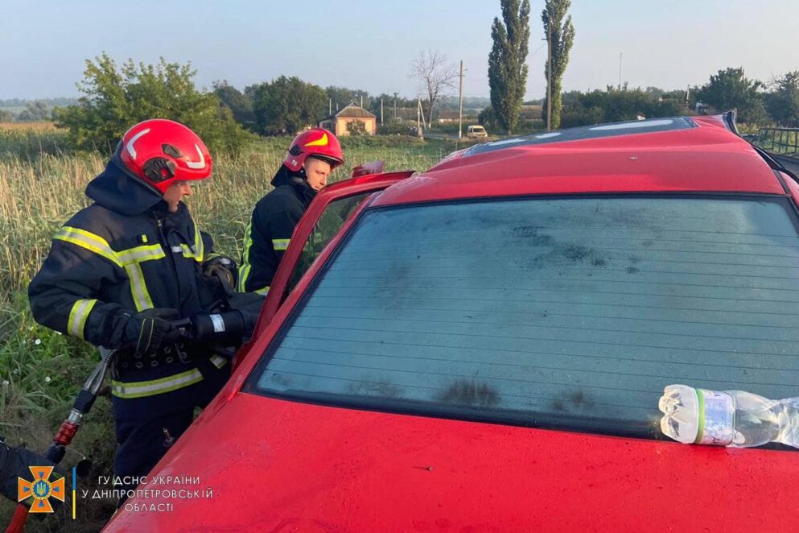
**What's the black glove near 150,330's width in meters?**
0.13 meters

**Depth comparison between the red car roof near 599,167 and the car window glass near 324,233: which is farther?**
the car window glass

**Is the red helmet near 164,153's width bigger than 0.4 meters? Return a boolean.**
false

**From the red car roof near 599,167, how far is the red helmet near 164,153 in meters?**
1.38 meters

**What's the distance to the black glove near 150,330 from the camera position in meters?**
2.55 meters

